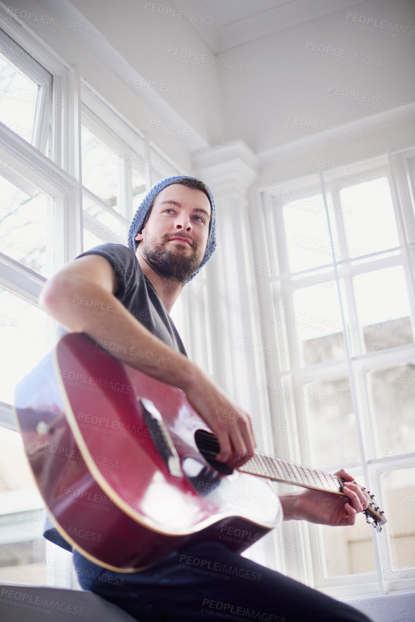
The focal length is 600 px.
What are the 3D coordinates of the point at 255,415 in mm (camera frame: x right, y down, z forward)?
(221, 483, 2752)

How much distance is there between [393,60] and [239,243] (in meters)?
1.23

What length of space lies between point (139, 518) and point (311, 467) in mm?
1859

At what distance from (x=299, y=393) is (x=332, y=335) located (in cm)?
32

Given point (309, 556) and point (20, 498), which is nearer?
point (20, 498)

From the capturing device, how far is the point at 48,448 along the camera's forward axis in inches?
42.8

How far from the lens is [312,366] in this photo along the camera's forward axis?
2852 millimetres

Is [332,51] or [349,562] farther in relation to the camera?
[332,51]

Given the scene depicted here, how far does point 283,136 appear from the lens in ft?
10.5

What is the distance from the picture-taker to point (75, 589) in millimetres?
1241

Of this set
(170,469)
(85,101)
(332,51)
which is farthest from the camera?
(332,51)

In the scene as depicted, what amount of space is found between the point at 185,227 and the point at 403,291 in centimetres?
137

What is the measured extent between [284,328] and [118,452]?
2.01 metres

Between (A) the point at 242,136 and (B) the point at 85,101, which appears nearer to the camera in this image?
(B) the point at 85,101

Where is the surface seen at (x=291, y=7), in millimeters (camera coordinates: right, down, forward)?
(463, -1682, 3297)

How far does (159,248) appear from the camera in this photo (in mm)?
1831

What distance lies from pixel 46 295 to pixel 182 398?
0.39 m

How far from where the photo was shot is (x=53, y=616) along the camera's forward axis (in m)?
1.20

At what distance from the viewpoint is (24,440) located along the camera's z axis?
43.9 inches

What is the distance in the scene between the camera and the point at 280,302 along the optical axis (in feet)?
10.00

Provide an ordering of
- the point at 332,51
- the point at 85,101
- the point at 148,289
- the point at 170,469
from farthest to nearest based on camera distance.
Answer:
1. the point at 332,51
2. the point at 85,101
3. the point at 148,289
4. the point at 170,469

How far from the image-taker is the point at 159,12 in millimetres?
3018

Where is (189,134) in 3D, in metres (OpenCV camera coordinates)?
(-0.09, -0.92, 3.11)
